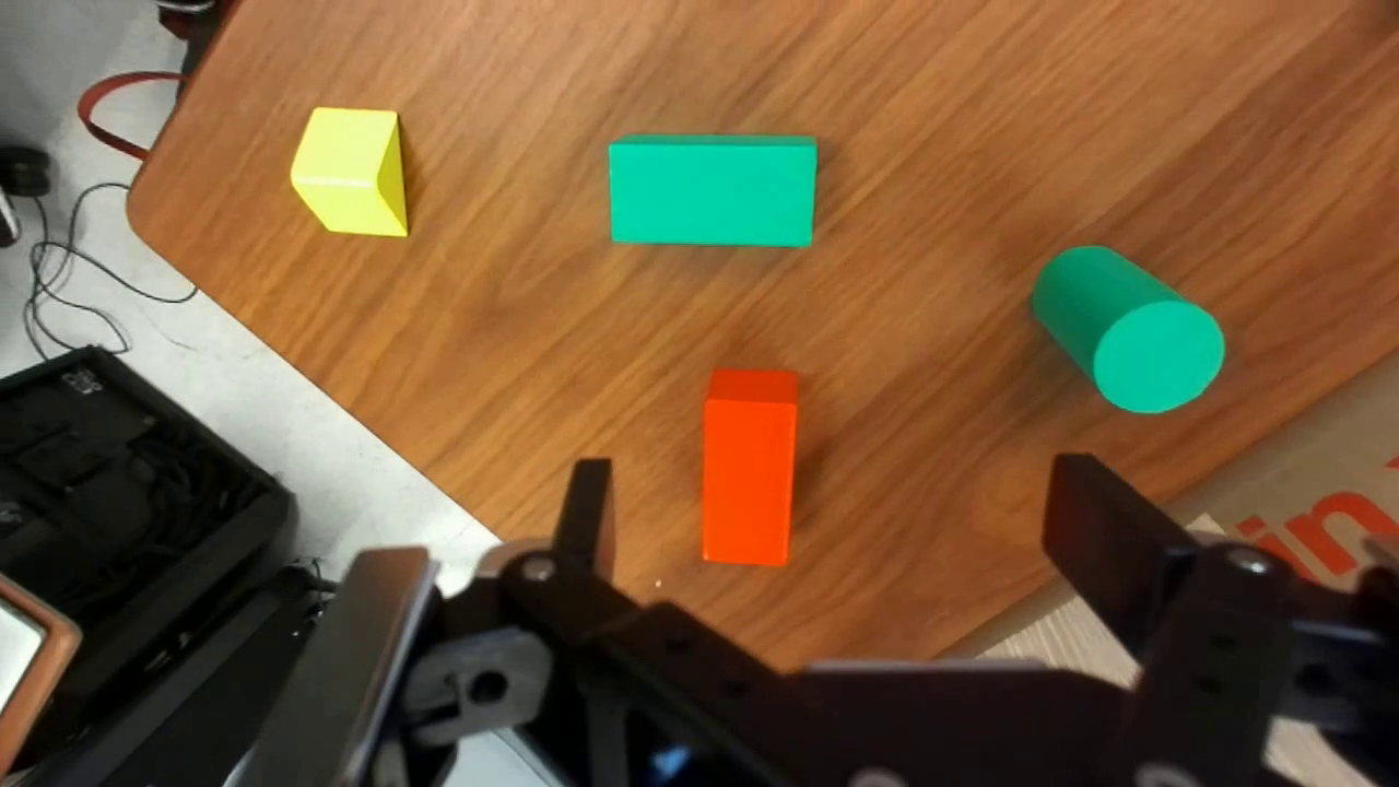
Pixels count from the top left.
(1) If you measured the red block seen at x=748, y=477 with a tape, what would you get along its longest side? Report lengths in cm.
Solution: around 6.9 cm
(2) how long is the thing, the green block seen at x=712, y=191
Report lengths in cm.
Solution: 6.3 cm end to end.
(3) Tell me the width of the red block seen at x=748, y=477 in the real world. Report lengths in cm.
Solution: 3.0 cm
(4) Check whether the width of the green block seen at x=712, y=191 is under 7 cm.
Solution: yes
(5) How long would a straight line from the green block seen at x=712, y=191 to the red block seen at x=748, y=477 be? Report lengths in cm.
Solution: About 9.4 cm apart.
